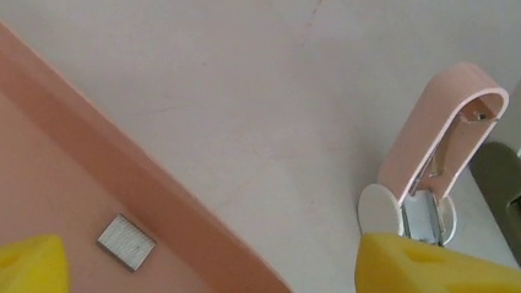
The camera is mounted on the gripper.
[INFO] the shallow pink tray @ <217, 250> distance from fingertips: 5.9 cm.
